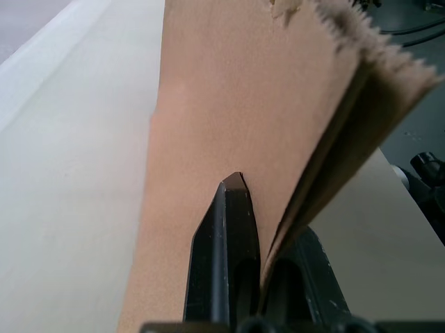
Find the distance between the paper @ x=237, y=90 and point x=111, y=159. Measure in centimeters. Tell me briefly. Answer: Taking depth into account, the paper @ x=237, y=90 and point x=111, y=159 are 12.8 centimetres apart.
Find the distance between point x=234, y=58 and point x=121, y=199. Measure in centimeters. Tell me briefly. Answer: Taking depth into account, point x=234, y=58 and point x=121, y=199 are 11.4 centimetres apart.
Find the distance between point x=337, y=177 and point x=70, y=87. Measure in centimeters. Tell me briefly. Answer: Taking depth into account, point x=337, y=177 and point x=70, y=87 are 25.7 centimetres apart.
